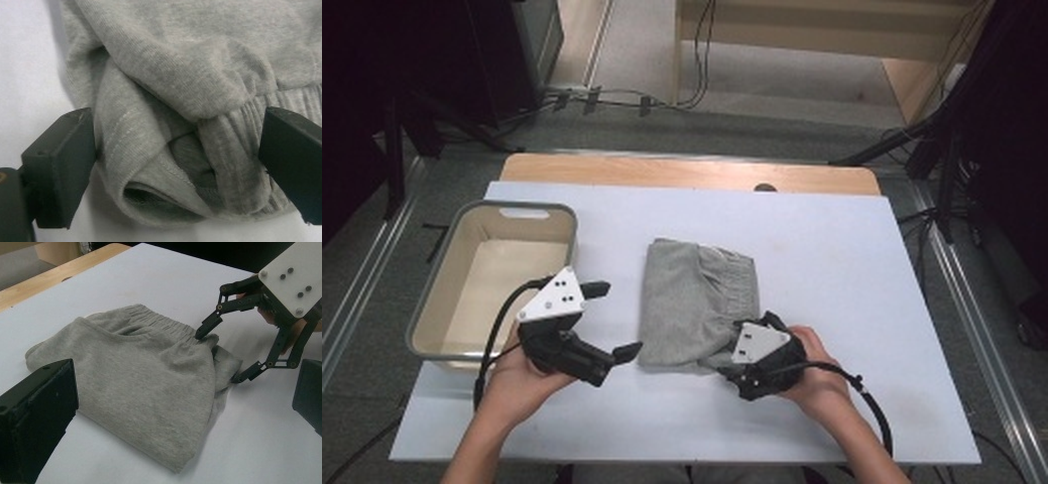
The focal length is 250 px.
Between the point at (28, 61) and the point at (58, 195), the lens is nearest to the point at (58, 195).
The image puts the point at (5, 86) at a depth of 10.7 centimeters.
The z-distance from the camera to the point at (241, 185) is 9.2 centimeters.
